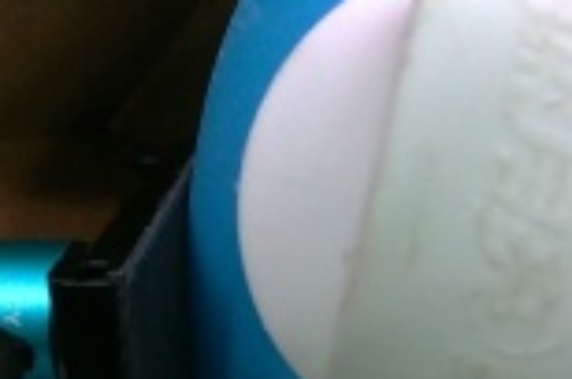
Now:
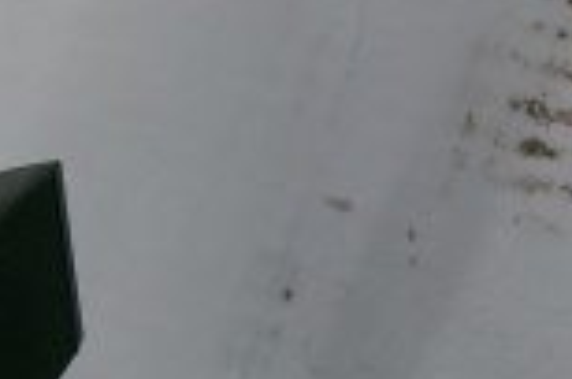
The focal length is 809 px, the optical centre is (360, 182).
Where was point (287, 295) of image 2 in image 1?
out of view
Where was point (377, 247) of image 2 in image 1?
out of view
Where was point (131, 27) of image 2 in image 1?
out of view
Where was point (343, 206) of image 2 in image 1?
out of view
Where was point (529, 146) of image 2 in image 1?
out of view
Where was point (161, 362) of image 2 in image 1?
out of view
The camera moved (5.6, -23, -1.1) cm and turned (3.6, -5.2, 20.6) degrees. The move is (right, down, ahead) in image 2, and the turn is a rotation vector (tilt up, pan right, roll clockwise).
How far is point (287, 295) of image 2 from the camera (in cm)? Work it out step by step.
In image 1: out of view, so can't triangulate
Depth ≈ 24.7 cm
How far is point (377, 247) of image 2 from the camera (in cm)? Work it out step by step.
In image 1: out of view, so can't triangulate
Depth ≈ 24.4 cm
